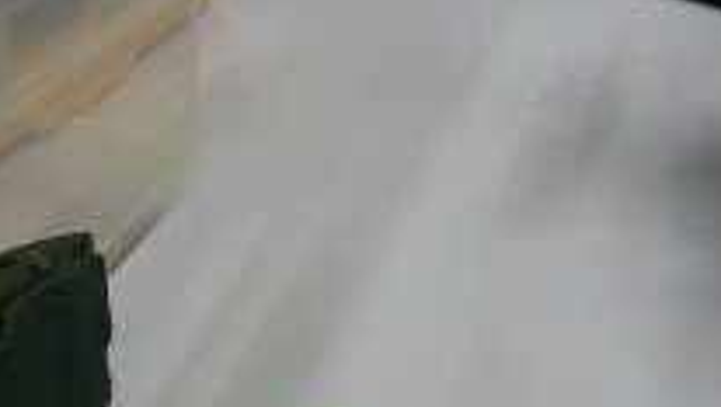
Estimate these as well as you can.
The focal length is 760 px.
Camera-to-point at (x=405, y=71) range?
about 34.4 cm

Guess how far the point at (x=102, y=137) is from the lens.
about 18.0 cm

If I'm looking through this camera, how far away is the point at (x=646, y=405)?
about 21.4 cm

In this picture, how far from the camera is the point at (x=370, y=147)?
about 29.4 cm

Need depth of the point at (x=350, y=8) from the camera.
about 38.2 cm

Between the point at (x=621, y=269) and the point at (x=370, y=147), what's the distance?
about 10.4 cm

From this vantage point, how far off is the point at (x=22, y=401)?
about 7.4 cm

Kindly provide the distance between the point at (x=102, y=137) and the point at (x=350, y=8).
about 22.4 cm

